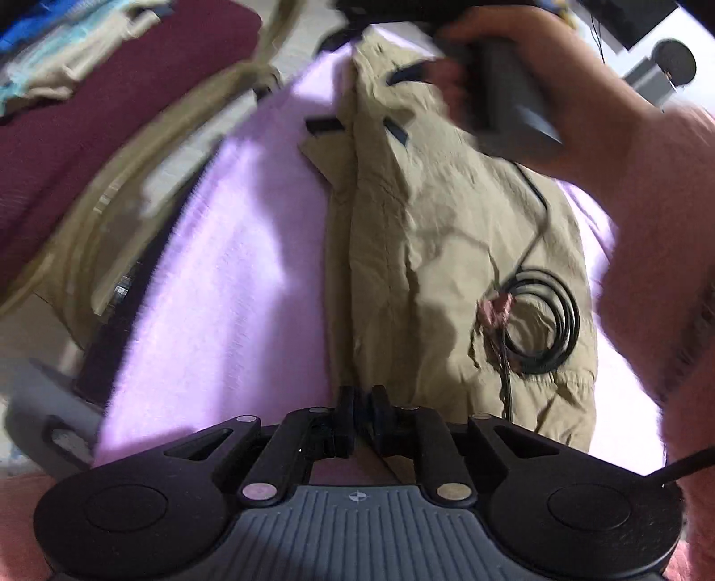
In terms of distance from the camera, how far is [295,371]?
0.165m

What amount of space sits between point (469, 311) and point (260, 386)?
132 millimetres

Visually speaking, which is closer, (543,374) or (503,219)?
(543,374)

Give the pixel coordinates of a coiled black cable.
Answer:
(536,322)

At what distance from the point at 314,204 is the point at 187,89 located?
13.6 cm

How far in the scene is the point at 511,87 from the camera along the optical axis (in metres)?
0.119

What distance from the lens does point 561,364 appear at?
0.212m

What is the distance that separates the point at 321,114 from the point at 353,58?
114 millimetres

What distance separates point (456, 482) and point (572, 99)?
17.0cm

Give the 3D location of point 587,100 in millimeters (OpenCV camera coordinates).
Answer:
(109, -102, 104)

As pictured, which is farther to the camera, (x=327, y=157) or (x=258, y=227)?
(x=327, y=157)

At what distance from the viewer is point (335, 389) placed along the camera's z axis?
170 mm

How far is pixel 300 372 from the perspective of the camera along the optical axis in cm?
16.7

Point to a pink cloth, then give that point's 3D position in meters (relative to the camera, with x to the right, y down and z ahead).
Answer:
(224, 277), at (-0.072, -0.021, 0.167)

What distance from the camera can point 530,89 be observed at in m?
0.118

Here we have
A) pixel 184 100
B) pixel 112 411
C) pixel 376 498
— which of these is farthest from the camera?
pixel 184 100

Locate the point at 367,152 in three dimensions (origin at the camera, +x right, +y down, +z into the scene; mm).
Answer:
(6, -117, 219)

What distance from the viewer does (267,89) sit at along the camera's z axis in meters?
0.250

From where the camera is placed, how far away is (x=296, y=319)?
17.6 cm
